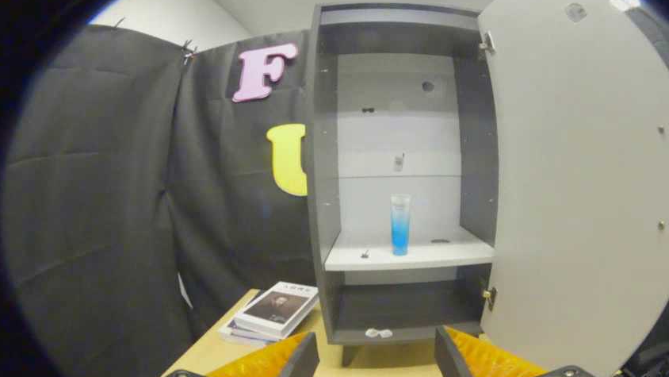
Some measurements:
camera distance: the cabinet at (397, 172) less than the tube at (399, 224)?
no

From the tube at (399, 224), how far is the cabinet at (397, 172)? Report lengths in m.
0.289 m

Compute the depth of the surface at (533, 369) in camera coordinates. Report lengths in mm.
56 mm

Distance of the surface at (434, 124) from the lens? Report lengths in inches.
28.5 in

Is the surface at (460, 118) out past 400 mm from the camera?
yes

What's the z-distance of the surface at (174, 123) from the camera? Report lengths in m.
1.024 m

